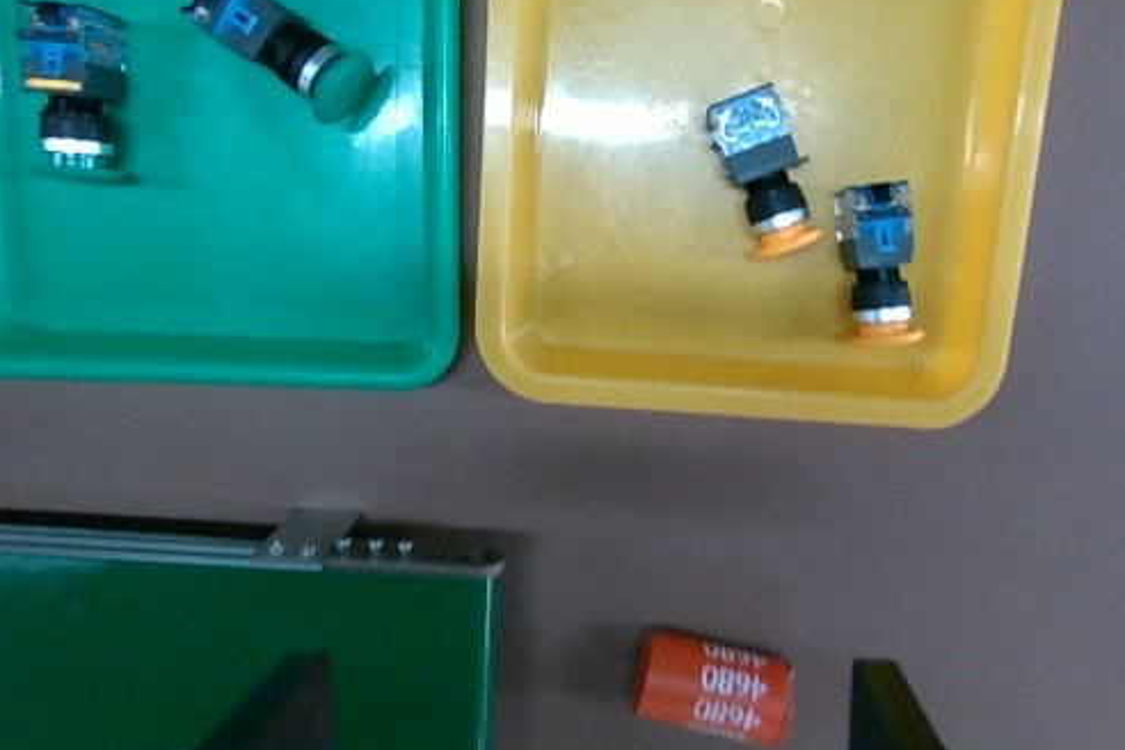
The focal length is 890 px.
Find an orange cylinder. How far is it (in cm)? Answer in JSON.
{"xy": [700, 684], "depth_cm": 46.0}
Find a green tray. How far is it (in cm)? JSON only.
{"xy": [273, 245], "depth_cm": 44.7}
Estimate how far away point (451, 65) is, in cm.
41.3
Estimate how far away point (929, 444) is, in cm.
47.8
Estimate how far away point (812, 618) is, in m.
0.494
